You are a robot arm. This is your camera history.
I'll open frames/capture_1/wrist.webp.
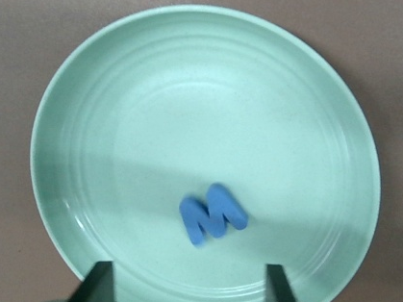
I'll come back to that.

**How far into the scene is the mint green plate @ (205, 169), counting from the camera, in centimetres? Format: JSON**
{"result_cm": 22.6}

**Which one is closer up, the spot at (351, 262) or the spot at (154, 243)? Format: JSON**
{"result": "spot at (351, 262)"}

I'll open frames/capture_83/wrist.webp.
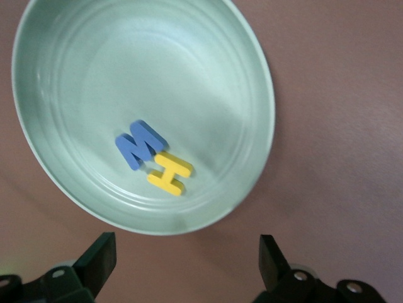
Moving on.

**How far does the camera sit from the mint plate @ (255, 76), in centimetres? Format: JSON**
{"result_cm": 15.7}

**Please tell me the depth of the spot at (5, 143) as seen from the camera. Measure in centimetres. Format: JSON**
{"result_cm": 24.7}

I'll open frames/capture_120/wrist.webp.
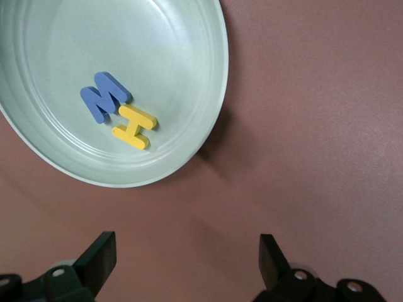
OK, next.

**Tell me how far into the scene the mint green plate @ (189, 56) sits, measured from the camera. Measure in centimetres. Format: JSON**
{"result_cm": 18.2}

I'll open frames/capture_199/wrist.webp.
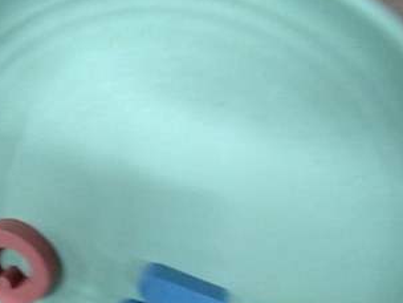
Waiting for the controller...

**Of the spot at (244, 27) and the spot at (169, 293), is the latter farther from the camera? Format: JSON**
{"result": true}

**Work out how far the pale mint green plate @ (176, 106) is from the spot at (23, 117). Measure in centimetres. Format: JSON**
{"result_cm": 5.1}

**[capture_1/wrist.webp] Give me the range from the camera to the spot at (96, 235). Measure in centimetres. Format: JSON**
{"result_cm": 25.1}

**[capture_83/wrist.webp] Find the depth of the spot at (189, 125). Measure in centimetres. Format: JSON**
{"result_cm": 19.0}

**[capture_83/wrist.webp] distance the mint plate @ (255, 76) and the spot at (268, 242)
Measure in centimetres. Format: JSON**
{"result_cm": 10.2}

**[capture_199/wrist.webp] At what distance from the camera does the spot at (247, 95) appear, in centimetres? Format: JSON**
{"result_cm": 15.6}

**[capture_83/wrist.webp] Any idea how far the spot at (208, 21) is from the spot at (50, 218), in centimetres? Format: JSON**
{"result_cm": 25.9}

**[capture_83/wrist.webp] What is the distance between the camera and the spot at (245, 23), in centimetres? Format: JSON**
{"result_cm": 13.7}

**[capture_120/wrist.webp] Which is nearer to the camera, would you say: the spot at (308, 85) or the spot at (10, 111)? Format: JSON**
{"result": "spot at (308, 85)"}

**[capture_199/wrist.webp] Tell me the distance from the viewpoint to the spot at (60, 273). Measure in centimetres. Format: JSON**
{"result_cm": 18.5}

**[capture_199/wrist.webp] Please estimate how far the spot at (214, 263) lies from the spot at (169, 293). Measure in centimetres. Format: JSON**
{"result_cm": 1.9}

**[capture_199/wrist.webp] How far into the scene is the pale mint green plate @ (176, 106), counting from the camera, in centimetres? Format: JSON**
{"result_cm": 15.9}

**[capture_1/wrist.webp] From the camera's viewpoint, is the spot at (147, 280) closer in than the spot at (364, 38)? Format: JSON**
{"result": false}

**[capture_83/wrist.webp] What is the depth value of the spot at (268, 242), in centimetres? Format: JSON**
{"result_cm": 13.6}

